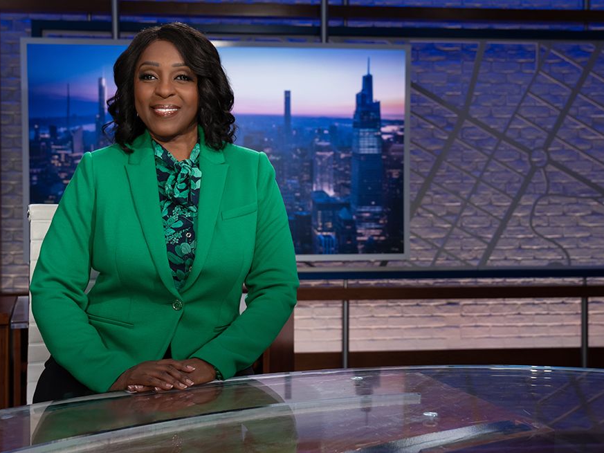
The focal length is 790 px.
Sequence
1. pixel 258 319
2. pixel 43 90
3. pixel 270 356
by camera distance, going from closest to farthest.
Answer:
pixel 258 319, pixel 270 356, pixel 43 90

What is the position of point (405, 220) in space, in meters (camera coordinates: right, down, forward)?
(0.53, -0.03, 4.03)

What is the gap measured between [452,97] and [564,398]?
10.6 feet

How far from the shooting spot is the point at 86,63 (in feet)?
12.7

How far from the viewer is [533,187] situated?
4255 millimetres

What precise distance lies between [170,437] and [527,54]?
146 inches

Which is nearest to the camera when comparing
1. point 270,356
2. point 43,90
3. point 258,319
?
point 258,319

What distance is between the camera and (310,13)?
4099mm

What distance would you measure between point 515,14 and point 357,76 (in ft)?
3.10

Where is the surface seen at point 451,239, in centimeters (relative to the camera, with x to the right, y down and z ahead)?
(81, 7, 428)

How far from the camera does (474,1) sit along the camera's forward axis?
427 cm

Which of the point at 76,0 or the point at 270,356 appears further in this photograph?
the point at 76,0

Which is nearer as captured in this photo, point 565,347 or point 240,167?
point 240,167

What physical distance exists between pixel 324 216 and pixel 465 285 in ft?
3.13

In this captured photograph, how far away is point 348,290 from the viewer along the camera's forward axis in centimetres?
422

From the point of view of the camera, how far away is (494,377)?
4.33 feet

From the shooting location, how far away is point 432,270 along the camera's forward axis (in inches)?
164

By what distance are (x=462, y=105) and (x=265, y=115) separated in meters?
1.08

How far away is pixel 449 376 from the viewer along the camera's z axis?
1.32 m

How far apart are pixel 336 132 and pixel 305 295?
86 cm

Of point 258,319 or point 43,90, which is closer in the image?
point 258,319

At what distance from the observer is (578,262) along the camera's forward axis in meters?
4.26

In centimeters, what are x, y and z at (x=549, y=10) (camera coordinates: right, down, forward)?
(132, -115, 417)
